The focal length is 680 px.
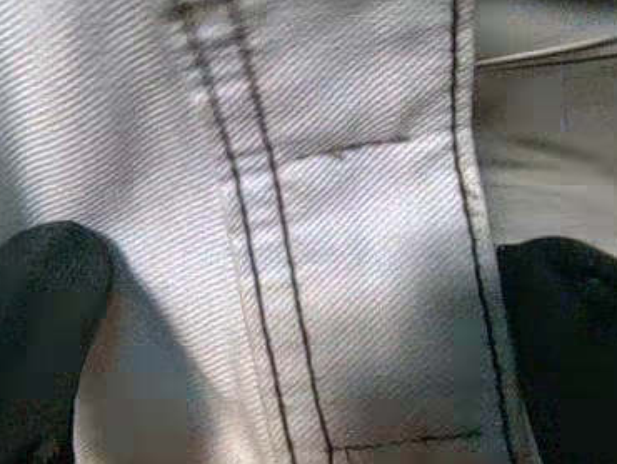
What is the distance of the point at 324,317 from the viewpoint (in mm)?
100

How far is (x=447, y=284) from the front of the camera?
0.095 m

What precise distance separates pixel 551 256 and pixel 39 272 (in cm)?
7.2

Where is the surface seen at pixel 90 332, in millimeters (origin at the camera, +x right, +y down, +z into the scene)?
(-33, 15, 100)

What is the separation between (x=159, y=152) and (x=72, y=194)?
0.056ft

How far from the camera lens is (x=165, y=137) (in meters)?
0.093

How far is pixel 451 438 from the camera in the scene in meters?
0.110

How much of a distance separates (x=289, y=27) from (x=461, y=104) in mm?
25

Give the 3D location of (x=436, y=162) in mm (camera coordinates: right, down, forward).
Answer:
(17, -9, 92)

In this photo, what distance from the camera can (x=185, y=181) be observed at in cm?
9.5

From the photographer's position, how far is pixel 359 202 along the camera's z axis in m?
0.095

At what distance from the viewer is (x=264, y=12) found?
8.1cm

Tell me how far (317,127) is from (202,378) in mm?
43

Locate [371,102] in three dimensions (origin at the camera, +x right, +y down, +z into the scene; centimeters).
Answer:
(0.8, -1.7, 9.0)

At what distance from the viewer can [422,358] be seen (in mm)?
101

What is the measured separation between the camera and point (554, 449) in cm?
8.9
